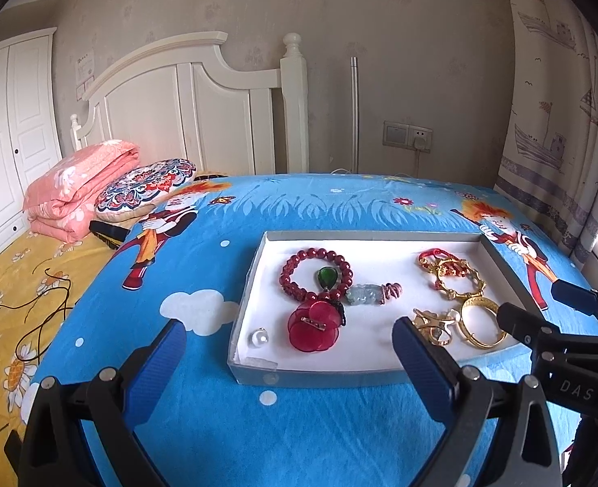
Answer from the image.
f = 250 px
Prompt: Of the spot at pixel (231, 151) and the spot at pixel (394, 189), which is a longer way from the camera?
Response: the spot at pixel (231, 151)

Prompt: Camera-to-spot at pixel (152, 274) range?
Response: roughly 27.8 centimetres

Prompt: Assess if the spot at pixel (297, 385) is at a larger distance from the camera than the spot at pixel (433, 264). (yes/no)
Response: no

